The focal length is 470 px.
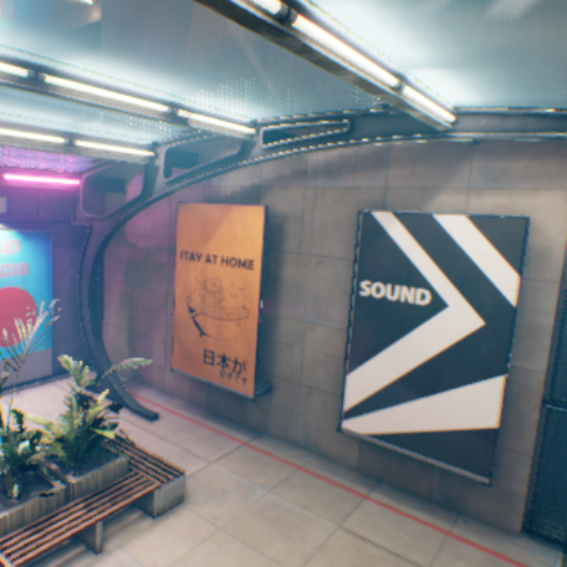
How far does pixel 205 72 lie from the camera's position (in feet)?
38.5

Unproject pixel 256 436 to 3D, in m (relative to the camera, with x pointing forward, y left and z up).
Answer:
(11.52, 0.70, -3.72)

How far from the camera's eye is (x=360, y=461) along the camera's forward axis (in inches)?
414

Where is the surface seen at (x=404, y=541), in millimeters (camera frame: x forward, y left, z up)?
(8441, -1986, -4382)

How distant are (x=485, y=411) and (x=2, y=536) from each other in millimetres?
7698

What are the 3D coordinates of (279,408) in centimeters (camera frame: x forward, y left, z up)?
(1150, 17, -302)

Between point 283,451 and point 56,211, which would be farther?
point 56,211

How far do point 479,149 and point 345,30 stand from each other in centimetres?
366

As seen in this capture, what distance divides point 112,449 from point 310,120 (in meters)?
7.07

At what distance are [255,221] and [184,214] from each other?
7.05ft

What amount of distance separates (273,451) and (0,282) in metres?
8.29

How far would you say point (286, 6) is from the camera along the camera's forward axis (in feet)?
11.6

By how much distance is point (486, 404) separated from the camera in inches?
325

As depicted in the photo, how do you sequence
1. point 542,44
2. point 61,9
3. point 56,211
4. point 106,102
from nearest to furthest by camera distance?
point 106,102, point 542,44, point 56,211, point 61,9

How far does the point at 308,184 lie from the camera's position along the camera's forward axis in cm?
1052

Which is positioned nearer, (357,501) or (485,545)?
(485,545)

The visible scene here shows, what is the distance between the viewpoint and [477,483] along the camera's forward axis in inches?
366

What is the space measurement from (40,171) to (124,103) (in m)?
6.13

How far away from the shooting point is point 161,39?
40.7 feet

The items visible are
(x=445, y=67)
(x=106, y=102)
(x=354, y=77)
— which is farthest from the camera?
(x=445, y=67)

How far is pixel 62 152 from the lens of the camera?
861 cm

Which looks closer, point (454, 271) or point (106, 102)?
point (106, 102)

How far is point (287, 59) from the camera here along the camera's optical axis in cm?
1049
